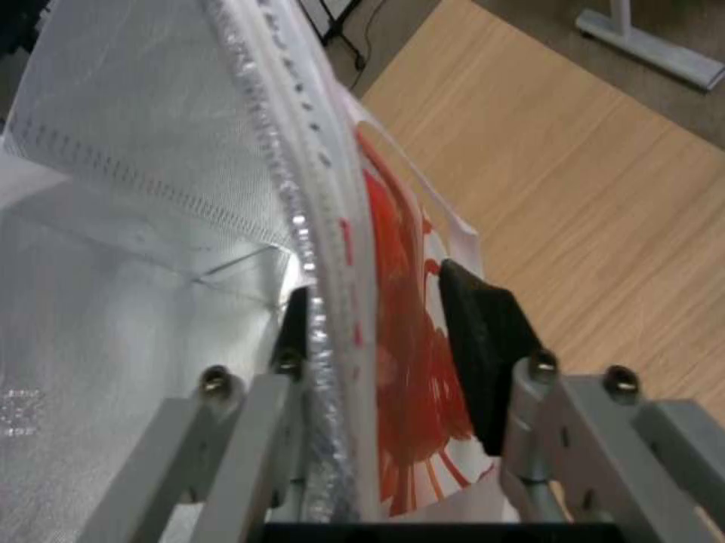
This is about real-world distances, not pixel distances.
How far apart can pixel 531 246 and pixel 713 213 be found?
13.0cm

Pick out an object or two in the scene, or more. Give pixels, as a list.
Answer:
- bag [152, 227]

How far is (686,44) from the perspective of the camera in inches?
41.41

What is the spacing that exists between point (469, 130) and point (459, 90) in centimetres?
6.2

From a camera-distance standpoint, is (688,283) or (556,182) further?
(556,182)

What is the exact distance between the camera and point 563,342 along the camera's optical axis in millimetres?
308

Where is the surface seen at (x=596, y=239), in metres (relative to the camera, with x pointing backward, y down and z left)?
(-0.320, -0.023, -0.207)

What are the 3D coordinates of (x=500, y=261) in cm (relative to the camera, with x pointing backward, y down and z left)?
(-36.9, -1.0, -14.0)

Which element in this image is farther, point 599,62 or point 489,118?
point 599,62

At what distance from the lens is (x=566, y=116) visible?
0.381 metres

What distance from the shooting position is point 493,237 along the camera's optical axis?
1.262ft

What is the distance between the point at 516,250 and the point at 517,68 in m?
0.197

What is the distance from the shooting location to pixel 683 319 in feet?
0.866

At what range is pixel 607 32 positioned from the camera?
3.969 ft

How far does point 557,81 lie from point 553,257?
0.169 meters

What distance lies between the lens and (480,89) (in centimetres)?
47.3

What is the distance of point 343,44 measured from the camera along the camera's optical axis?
93.36 inches
